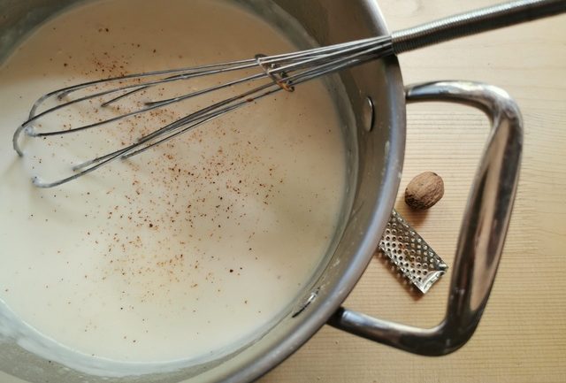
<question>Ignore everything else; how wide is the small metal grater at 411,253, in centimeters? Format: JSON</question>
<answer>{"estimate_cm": 2.1}</answer>
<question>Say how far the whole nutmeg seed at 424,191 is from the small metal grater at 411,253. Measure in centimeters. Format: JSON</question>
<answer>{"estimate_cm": 3.5}</answer>
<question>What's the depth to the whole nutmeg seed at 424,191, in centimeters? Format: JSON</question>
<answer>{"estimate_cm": 40.3}</answer>
